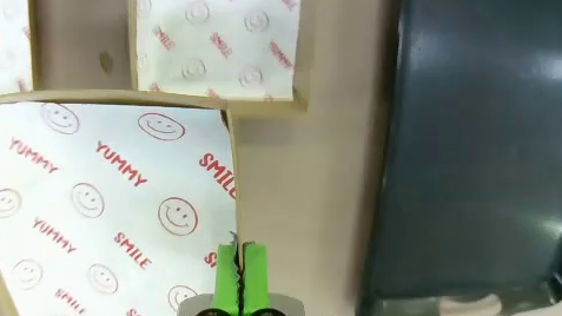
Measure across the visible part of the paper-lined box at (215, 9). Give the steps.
True size ≈ 14.3 cm
Edges: (128, 7), (314, 13)
Apparent size = √((314 - 128)² + (13 - 7)²) = 186 px
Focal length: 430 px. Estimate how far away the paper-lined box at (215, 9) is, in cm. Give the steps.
Distance from the camera = focal length · true size / apparent size = 430 · 14.3 / 186 = 33.1 cm
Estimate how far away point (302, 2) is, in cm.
30.9
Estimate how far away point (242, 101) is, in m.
0.336
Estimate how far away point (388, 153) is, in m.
0.326
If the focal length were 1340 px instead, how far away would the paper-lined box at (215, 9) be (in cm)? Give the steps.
Distance from the camera = focal length · true size / apparent size = 1340 · 14.3 / 186 = 103.0 cm
